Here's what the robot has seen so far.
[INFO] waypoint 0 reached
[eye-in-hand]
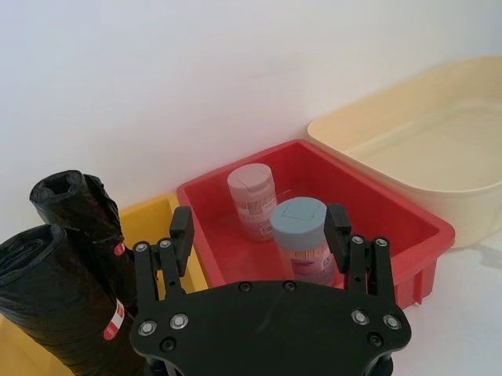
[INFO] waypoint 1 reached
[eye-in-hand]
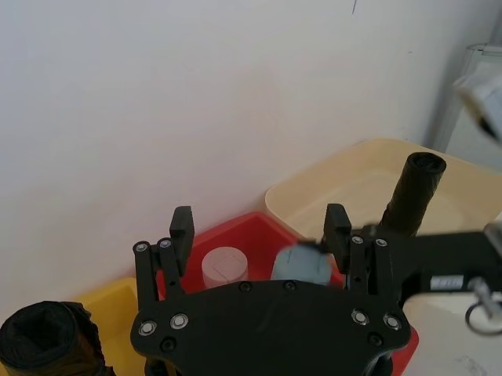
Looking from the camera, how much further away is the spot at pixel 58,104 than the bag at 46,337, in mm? 60 mm
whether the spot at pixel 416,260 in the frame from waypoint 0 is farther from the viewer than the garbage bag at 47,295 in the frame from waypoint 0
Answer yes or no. yes
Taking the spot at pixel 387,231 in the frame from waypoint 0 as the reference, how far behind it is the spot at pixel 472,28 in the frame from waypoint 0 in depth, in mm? 239 mm
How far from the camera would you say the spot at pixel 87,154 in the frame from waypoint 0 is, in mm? 335 mm
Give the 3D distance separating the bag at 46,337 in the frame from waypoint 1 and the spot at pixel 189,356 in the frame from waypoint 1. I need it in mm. 141 mm
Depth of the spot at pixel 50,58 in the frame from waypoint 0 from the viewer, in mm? 292 mm
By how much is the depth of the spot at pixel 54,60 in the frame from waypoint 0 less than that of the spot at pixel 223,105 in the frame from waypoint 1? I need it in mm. 63 mm
